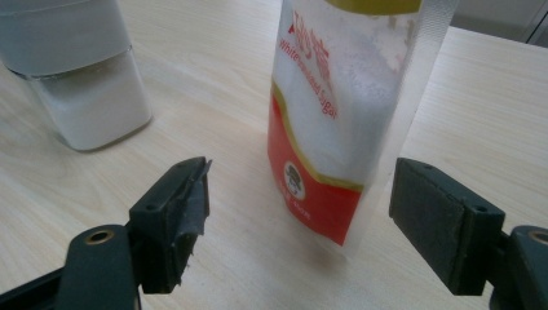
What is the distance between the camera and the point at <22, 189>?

Its depth is about 196 mm.

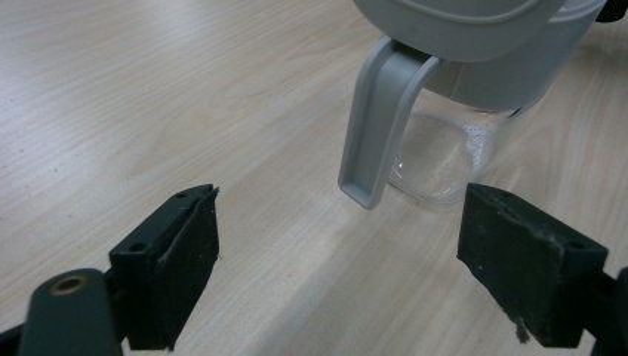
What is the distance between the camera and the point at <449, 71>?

Its depth is about 122 mm.

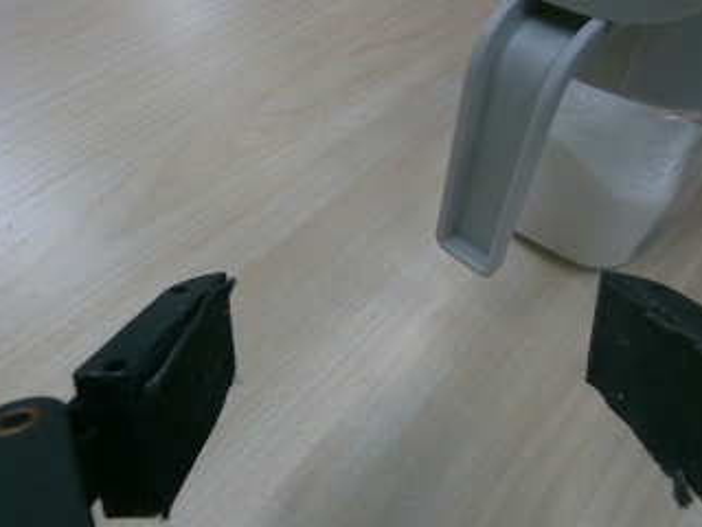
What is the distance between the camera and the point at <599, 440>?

Its depth is about 134 mm.

